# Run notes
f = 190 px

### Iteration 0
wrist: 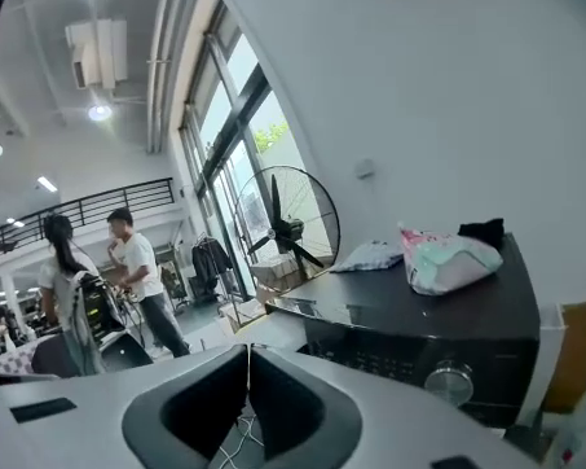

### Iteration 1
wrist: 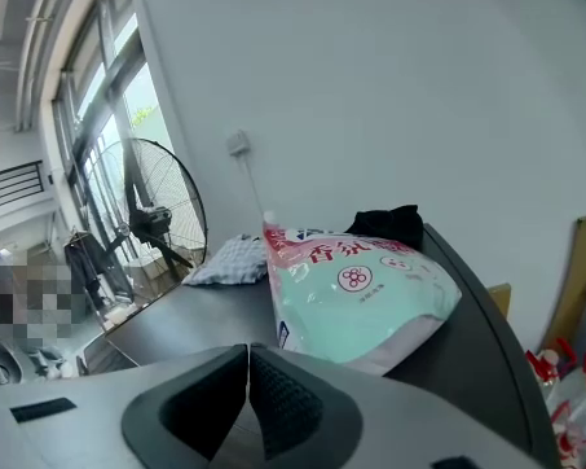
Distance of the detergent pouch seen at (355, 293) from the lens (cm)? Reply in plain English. Estimated at 13 cm.
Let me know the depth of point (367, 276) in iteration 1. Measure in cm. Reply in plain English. Maybe 14 cm.
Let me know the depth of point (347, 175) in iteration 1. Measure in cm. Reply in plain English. 70 cm, roughly.
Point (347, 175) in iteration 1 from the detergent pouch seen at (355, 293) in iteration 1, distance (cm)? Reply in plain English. I get 64 cm.
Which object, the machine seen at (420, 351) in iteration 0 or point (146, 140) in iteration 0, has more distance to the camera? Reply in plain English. Point (146, 140) in iteration 0, by depth.
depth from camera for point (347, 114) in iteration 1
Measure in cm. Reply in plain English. I'd say 63 cm.
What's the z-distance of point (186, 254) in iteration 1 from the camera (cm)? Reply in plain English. It's roughly 76 cm from the lens.
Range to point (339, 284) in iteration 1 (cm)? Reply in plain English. It's about 14 cm away.
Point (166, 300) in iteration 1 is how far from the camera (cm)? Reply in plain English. It's roughly 36 cm from the lens.
